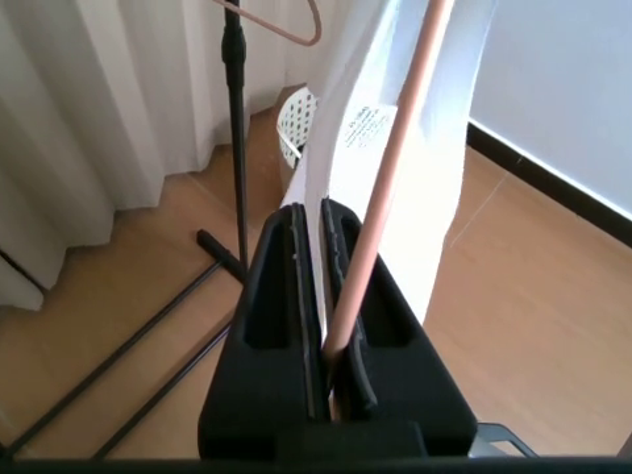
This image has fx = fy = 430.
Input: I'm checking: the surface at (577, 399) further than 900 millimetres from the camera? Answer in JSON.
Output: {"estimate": true}
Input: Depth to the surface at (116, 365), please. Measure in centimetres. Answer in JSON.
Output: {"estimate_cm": 109}
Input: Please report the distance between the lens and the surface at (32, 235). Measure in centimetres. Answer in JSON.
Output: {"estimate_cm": 99}
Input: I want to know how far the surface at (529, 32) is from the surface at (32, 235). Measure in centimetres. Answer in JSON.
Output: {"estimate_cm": 150}
